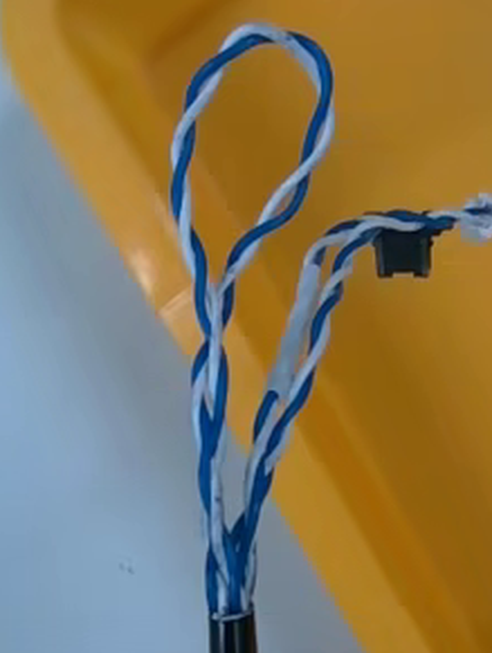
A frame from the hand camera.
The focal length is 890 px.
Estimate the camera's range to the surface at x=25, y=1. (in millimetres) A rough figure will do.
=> Its depth is about 231 mm.
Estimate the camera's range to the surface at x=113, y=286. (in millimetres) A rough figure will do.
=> Its depth is about 299 mm.
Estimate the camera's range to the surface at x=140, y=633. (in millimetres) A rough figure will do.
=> Its depth is about 309 mm.
